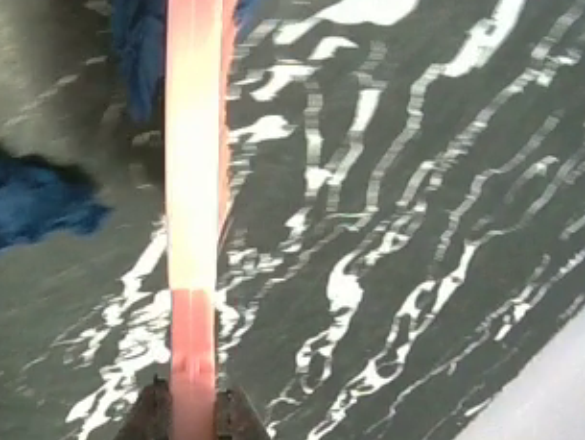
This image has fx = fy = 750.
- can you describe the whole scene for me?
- a long pinkish strip runs down the picture from the top to a dark part at the bottom edge, over a dark grey surface covered in wavy white streaks. there are ragged dark blue patches on the left and near the top, and a pale area in the bottom right corner.
- Which is at less depth: the spot at column 187, row 437 or the spot at column 62, row 70?
- the spot at column 187, row 437
- I want to know how far the spot at column 363, row 135 is from the point located at column 194, row 120. Roughly is fine. Don't use digits.
- one hundred sixty-four millimetres
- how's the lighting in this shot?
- it's uneven, with harsh bright glare in places and darker areas elsewhere.
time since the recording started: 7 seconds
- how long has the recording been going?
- it's been going for 7 seconds.
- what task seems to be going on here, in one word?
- unclear
- If I'm looking through this camera, how far away is the point located at column 194, row 120? Roughly is fine. Don't use digits.
- one hundred thirty-three millimetres
